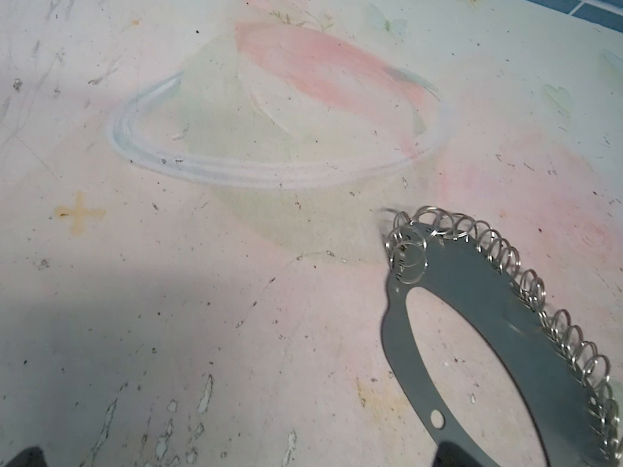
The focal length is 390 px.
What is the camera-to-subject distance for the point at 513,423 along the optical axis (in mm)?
246

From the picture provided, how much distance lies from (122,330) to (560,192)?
36.1 centimetres

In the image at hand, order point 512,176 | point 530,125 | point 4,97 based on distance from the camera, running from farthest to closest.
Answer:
point 530,125 > point 512,176 > point 4,97

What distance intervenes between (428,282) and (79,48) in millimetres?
259

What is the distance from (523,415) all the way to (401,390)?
0.267 ft

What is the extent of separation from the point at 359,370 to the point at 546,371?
13.1cm

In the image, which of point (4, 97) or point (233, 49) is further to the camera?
point (233, 49)

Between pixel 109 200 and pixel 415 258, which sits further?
pixel 415 258

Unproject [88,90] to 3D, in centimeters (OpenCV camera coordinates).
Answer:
(-13.4, -8.0, 21.2)

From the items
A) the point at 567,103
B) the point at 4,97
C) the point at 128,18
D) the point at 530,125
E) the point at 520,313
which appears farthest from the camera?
the point at 567,103

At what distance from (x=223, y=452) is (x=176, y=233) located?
0.101 metres

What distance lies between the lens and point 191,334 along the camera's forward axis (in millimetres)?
182

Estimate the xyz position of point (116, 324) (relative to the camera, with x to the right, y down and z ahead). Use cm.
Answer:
(-9.1, 4.0, 16.7)

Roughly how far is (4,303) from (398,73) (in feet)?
1.075

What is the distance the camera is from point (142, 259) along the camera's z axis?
0.185 metres

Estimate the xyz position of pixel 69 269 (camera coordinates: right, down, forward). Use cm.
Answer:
(-11.5, 1.6, 16.7)

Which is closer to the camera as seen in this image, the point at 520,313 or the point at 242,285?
the point at 242,285

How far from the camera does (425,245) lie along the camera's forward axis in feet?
0.902

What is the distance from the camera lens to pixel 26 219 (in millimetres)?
167

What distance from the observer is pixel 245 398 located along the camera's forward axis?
0.593 feet

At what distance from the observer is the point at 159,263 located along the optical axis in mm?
189

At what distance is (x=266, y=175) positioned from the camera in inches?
9.58

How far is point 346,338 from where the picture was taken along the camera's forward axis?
8.63 inches
